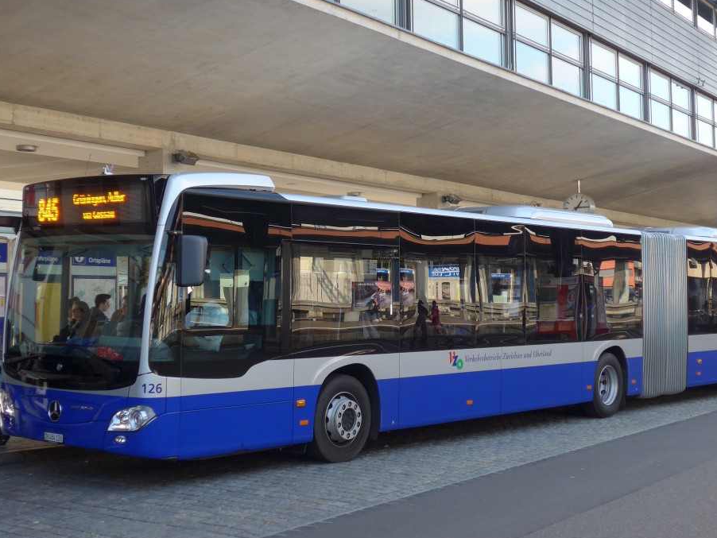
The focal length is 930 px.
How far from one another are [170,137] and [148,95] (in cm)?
159

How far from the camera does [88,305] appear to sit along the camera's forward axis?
28.5ft

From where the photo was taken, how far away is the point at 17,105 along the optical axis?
13.1 m

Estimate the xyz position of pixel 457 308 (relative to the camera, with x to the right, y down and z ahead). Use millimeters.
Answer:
(1206, 484, 11330)

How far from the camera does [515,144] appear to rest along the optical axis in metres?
20.1

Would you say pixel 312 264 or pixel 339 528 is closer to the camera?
pixel 339 528

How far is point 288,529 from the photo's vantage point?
7.14 m

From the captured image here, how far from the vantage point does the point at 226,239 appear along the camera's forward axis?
351 inches

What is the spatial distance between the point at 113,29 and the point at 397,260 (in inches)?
187

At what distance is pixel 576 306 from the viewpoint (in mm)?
13381

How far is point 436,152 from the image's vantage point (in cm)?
1915

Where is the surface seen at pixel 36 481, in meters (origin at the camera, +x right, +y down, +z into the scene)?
(-3.05, 2.02, 9.08)

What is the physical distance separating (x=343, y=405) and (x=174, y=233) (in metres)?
2.77

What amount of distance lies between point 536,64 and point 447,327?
1045 cm

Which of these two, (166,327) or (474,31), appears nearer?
(166,327)

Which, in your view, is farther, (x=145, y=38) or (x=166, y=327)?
(x=145, y=38)

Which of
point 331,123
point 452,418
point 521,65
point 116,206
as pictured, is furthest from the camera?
point 521,65

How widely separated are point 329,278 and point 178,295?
1901 millimetres

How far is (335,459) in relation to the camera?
994 cm

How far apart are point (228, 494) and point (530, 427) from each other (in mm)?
5913

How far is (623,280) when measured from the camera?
47.2 feet

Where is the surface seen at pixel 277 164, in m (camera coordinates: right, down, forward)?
(-1.49, -1.90, 17.03)

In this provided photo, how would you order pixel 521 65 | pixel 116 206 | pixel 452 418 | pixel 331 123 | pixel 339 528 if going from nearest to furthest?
1. pixel 339 528
2. pixel 116 206
3. pixel 452 418
4. pixel 331 123
5. pixel 521 65
